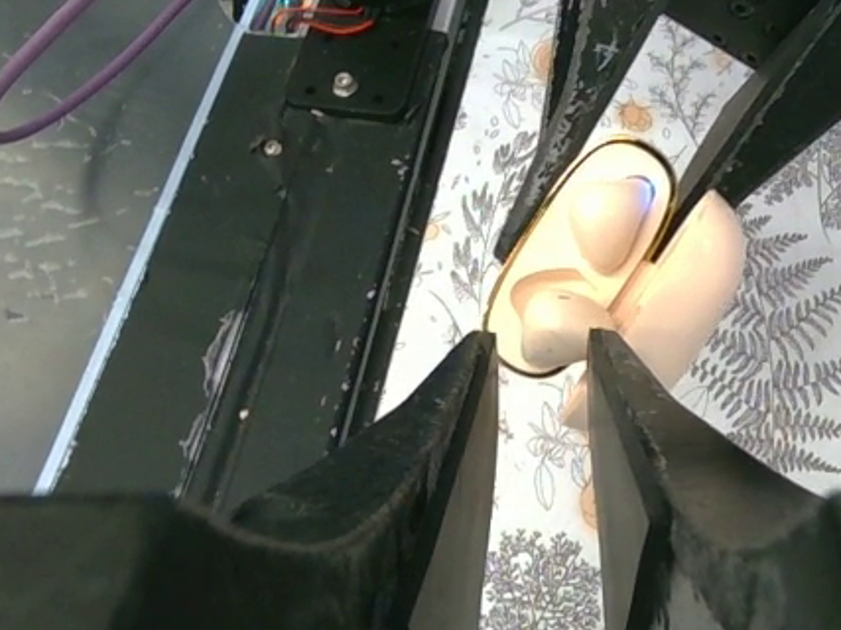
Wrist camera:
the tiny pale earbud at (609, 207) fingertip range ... 1.2in.
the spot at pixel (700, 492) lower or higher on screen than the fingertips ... Lower.
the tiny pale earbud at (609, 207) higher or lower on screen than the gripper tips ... Higher.
